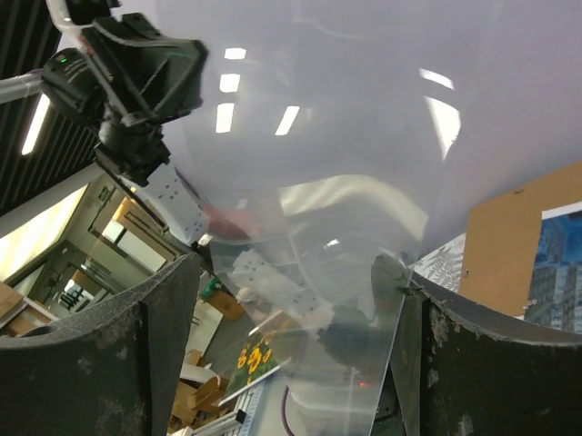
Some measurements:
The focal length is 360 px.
How far apart are the spot at pixel (56, 161) and the spot at pixel (246, 22) in real space, point to point?
about 4.321 m

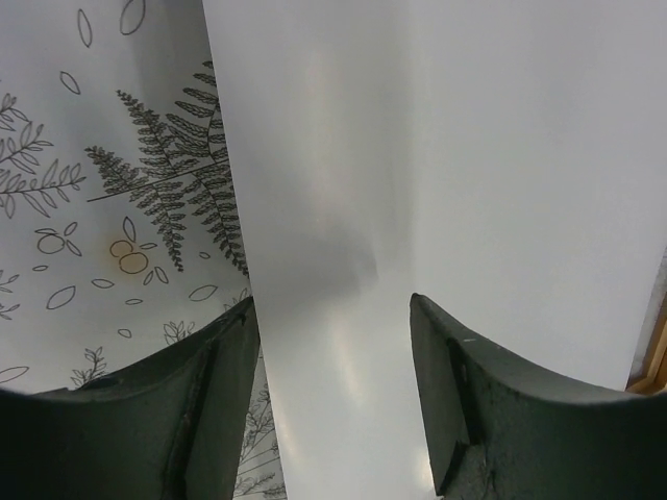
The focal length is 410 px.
How far apart are the spot at pixel (236, 444) and the spot at pixel (18, 472) in real space, point to point?
about 0.077 m

